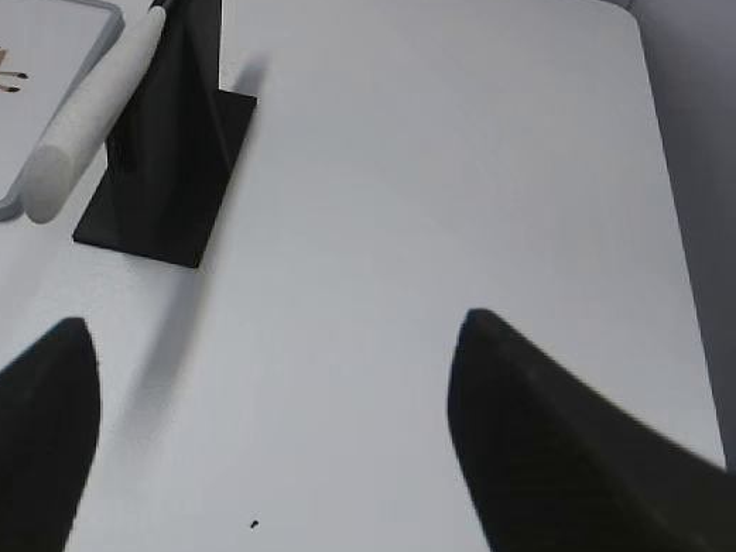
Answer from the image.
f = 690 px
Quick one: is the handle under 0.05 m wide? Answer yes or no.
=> yes
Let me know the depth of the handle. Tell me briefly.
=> The depth is 0.274 m.
